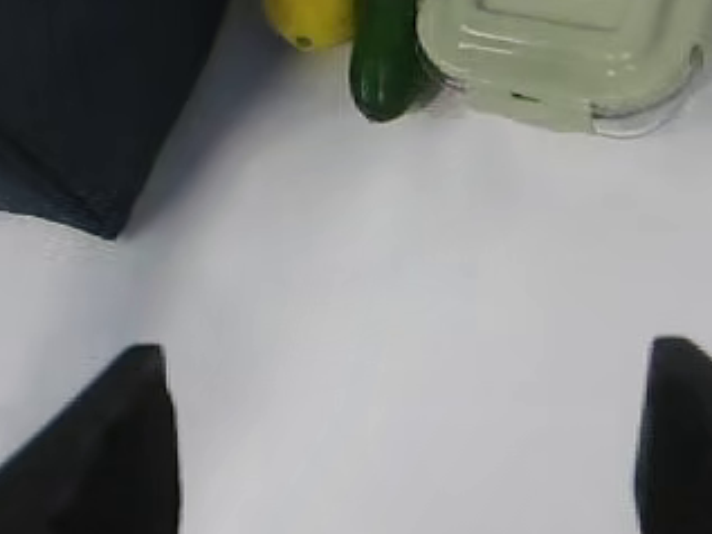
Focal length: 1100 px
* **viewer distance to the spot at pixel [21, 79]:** 393 millimeters
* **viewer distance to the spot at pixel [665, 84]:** 357 millimeters
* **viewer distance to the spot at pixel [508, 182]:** 425 millimeters
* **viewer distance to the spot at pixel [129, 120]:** 447 millimeters
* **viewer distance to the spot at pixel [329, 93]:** 466 millimeters
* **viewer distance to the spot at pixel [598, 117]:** 372 millimeters
